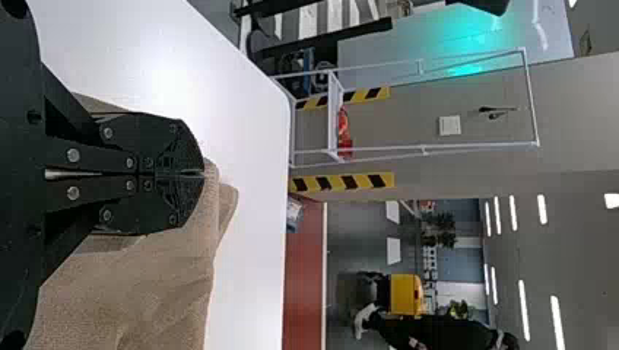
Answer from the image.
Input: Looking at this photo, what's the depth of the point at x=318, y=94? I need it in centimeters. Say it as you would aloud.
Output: two hundred forty-five centimetres
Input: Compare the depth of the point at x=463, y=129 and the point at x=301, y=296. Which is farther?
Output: the point at x=301, y=296
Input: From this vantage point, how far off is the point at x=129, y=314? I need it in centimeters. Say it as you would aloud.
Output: thirty centimetres
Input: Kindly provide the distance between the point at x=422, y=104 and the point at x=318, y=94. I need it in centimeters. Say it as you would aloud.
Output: seventy-eight centimetres
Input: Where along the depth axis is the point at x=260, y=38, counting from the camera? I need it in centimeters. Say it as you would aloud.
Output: two hundred eleven centimetres
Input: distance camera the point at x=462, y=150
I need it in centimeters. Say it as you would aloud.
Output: one hundred ninety centimetres
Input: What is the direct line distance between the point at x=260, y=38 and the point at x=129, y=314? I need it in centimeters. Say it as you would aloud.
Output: two hundred ten centimetres
